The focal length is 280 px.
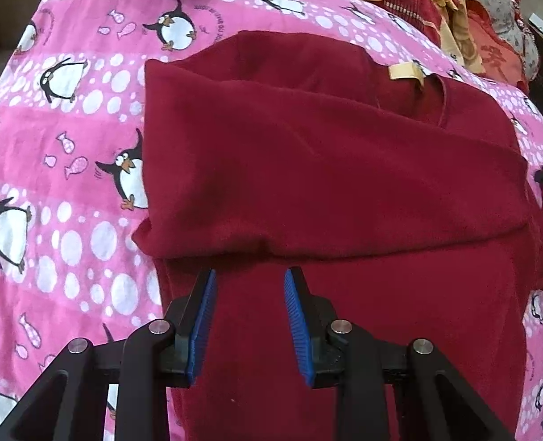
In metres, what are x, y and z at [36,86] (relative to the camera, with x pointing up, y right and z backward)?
(0.121, -0.214, -0.159)

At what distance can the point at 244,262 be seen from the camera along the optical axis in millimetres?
162

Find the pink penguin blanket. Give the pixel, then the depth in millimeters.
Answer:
(29,128), 150 millimeters

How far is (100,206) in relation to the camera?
15.7 cm

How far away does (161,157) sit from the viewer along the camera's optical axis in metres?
0.151

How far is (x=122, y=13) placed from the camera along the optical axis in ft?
0.574

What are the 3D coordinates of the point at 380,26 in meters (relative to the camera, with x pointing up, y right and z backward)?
(0.244, 0.145, -0.265)

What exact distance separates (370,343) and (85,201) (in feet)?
0.593

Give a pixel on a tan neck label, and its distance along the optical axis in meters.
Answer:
(406, 72), 0.202 meters

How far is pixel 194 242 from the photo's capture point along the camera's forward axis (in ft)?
0.495

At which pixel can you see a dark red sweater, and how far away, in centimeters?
(319, 181), 18.2 centimeters

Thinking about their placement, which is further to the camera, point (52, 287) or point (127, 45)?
point (127, 45)

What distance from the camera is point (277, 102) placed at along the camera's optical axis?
187 mm

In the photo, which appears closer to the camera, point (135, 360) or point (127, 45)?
point (135, 360)

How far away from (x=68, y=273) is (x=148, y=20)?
0.222 m

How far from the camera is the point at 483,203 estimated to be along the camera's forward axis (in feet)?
0.624

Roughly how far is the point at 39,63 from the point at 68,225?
0.599 ft

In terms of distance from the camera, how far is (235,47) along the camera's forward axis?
0.591 feet

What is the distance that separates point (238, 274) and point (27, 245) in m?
0.149

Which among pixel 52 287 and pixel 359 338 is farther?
pixel 52 287
